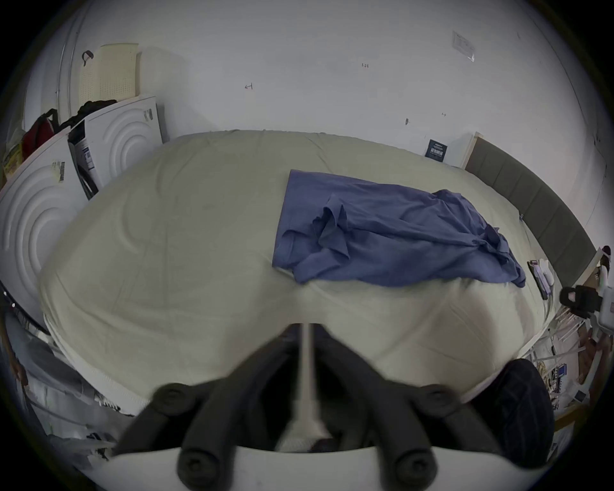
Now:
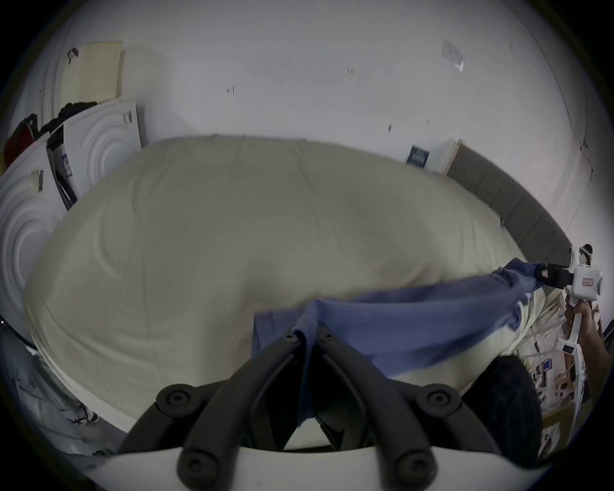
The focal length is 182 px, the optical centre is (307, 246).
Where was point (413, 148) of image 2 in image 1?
[431, 142]
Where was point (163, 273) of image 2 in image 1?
[186, 245]
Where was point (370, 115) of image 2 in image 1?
[387, 109]
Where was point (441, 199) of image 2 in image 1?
[461, 190]
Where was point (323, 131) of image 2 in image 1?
[341, 126]
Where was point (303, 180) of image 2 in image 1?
[325, 167]
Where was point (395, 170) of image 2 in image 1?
[413, 162]
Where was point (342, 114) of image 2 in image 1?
[360, 108]
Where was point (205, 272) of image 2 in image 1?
[228, 244]
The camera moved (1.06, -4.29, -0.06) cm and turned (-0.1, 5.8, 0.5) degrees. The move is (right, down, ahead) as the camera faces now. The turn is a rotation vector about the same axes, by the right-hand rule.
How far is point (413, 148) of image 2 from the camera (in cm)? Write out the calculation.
Match in image 1: (431, 142)
Lens distortion: too large to triangulate
Depth ≈ 102.4 cm
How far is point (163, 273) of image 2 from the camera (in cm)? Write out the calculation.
Match in image 1: (186, 245)
Lens distortion: too large to triangulate
Depth ≈ 22.6 cm
